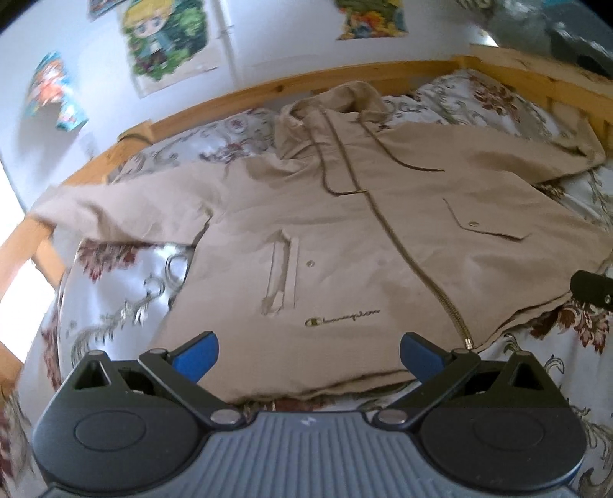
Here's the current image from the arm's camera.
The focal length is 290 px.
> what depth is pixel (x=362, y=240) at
The camera is 36.9 cm from pixel (x=362, y=240).
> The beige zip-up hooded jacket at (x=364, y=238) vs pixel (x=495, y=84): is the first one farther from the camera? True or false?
false
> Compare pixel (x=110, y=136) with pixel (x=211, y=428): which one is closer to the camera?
Should be pixel (x=211, y=428).
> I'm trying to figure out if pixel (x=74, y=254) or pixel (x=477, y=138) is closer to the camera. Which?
It's pixel (x=74, y=254).
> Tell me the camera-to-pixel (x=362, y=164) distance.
Roughly 52.4 cm.
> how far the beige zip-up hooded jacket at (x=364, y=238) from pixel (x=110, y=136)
Around 88.1 cm, point to point.
